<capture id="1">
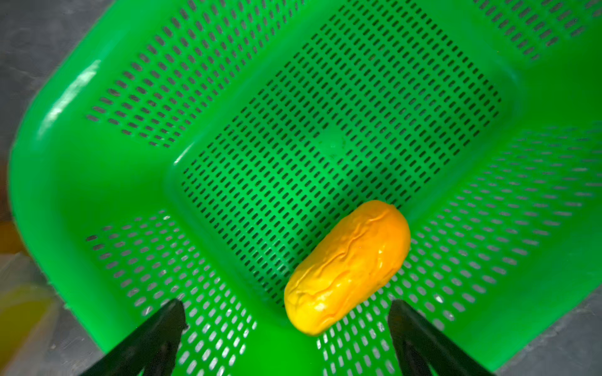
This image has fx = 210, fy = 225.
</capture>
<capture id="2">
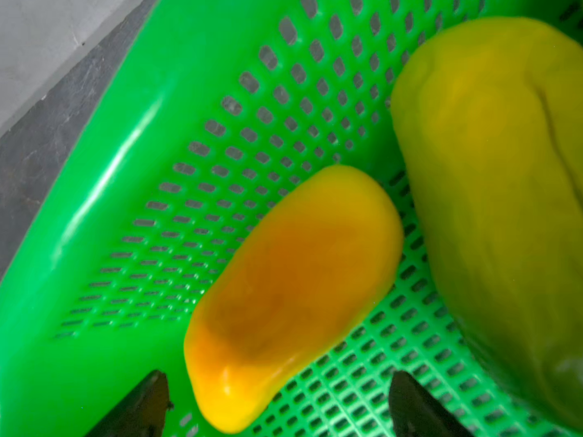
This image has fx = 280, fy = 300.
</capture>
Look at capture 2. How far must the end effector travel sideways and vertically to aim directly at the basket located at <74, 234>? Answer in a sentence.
Move the gripper 60 mm to the left and 50 mm up.
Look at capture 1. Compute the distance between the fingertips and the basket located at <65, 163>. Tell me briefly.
About 154 mm.
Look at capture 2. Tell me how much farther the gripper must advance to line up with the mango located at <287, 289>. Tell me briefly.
Close to 11 mm.
